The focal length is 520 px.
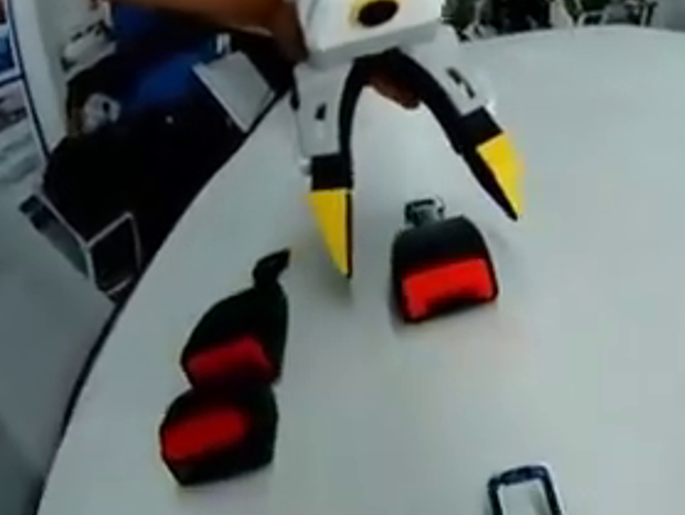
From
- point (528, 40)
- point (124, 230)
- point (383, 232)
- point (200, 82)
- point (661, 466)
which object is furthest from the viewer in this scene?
point (124, 230)

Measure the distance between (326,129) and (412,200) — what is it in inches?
4.77

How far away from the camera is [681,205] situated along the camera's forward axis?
0.290 meters

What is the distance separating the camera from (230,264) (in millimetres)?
427

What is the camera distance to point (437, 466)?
0.178 metres

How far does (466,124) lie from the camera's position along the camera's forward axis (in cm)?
28.2

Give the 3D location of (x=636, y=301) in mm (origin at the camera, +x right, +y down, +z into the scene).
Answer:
(139, 18, 219)

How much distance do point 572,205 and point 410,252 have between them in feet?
0.443

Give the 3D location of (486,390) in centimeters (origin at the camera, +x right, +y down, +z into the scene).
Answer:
(5.9, 5.5, 20.4)

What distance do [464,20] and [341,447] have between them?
5.557 meters

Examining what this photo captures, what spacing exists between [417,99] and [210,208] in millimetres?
361

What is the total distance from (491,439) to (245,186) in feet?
1.726

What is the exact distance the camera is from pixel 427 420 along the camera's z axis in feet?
0.661

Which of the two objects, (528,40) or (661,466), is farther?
(528,40)

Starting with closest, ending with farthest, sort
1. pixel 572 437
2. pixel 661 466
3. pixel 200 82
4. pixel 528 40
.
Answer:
pixel 661 466, pixel 572 437, pixel 200 82, pixel 528 40

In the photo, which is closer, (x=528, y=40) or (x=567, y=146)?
(x=567, y=146)

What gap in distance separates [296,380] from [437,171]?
0.268 m

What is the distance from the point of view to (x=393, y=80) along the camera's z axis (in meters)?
0.318

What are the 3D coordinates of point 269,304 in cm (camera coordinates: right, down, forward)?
(-4.1, 2.4, 28.9)

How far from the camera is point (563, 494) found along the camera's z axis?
0.147 metres

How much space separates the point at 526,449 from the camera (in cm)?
17.0

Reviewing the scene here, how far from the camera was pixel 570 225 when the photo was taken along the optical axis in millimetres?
305

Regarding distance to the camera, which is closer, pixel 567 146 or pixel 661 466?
pixel 661 466
